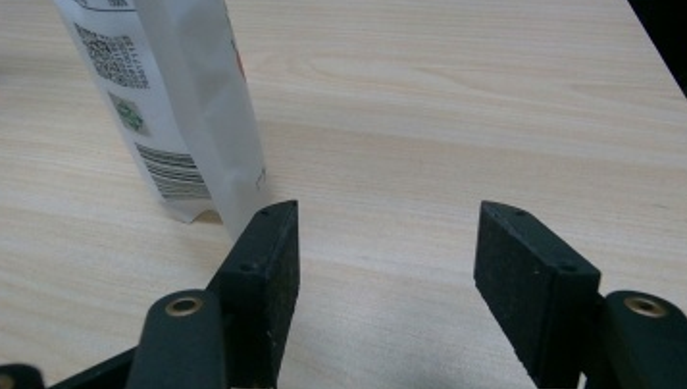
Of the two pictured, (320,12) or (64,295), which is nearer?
(64,295)

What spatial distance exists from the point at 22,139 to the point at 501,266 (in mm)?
246

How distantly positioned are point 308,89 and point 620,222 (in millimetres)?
169

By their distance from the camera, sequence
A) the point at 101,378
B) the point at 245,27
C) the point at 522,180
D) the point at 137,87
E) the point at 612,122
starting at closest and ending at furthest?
the point at 101,378, the point at 137,87, the point at 522,180, the point at 612,122, the point at 245,27

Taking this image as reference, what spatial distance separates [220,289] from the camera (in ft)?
0.232

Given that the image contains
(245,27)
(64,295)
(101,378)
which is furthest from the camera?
(245,27)

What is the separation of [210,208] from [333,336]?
6.9 centimetres

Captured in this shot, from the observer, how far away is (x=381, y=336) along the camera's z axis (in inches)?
5.19

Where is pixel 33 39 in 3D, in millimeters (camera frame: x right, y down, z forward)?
(-228, -114, 315)

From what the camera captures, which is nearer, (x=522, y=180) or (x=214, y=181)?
(x=214, y=181)

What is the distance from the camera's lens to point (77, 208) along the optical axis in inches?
7.12

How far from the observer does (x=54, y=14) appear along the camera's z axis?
34.9 centimetres

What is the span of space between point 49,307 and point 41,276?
0.64 inches

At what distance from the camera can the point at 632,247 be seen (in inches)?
5.97

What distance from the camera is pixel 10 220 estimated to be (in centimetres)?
17.8

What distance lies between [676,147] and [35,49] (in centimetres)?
39.8

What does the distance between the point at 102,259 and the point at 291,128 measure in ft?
0.341

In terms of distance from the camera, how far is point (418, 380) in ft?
0.398

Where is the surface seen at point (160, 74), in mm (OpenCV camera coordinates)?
(-45, -30, 106)

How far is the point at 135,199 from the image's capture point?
184 millimetres

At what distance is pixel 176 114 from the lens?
4.47 inches

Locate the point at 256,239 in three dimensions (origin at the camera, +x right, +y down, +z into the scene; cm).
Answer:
(-1.7, 0.9, 8.1)

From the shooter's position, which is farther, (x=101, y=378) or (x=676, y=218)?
(x=676, y=218)
